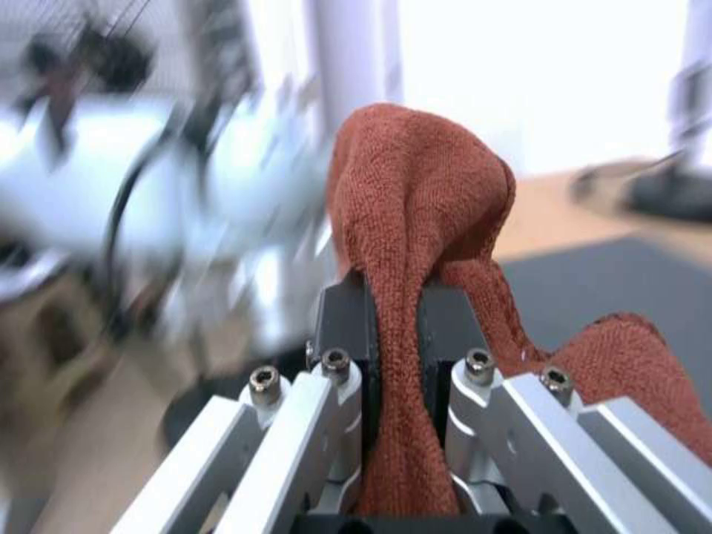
The towel at pixel column 414, row 208 appears at a camera distance of 13.5cm.
Of the point at column 564, row 328 and the point at column 97, row 364, the shallower in depth is the point at column 564, row 328.
Along the camera's viewing axis, the point at column 616, row 100 is 82.9cm out.
